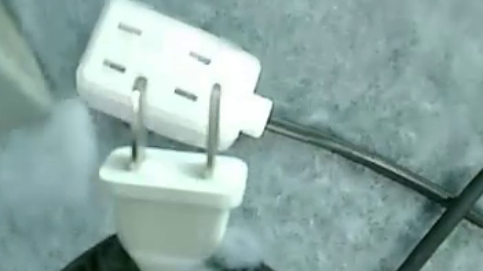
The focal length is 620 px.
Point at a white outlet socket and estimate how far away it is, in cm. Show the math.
Pixel: (168, 73)
Edges: (88, 43), (266, 121)
Size in pixels = sqrt((266 - 88)**2 + (121 - 43)**2) = 194 px
Real size ~ 5.6 cm
Distance = focal length * real size / size in pixels = 620 * 5.6 / 194 = 17.9 cm
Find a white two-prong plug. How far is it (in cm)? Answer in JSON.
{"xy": [172, 200], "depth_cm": 9.8}
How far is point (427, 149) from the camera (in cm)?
19.8
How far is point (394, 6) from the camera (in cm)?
21.0
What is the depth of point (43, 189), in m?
0.180
